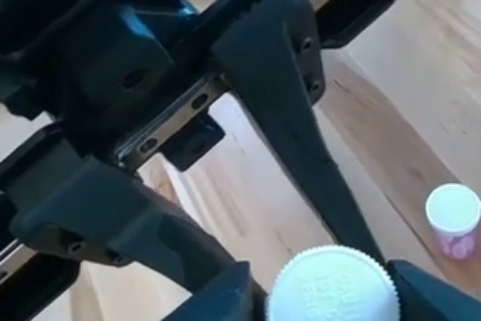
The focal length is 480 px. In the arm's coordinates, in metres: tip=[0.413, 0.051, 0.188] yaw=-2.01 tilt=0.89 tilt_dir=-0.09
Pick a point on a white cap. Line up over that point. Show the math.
White cap: pixel (333, 310)
Going straight down, the gripper lands at: (326, 279)
Offset right in the image ≈ 0.004 m
Offset up in the image ≈ -0.009 m
Image right, in the arm's axes = (cos(yaw), sin(yaw)) = (cos(-2.01), sin(-2.01)) = (-0.425, -0.905)
Image up, in the arm's axes = (-sin(yaw), cos(yaw)) = (0.905, -0.425)
Move = offset right × image right + offset up × image up = 0.004 × (-0.425, -0.905) + (-0.009) × (0.905, -0.425) = (-0.010, 0.000) m
New position = tip + move = (0.413, 0.051) + (-0.010, 0.000) = (0.403, 0.051) m
Length of the move = √((-0.010)² + 0.000²) = 0.010 m
Lined up to begin with (within 0.02 m)? 0.010 < 0.02, so yes
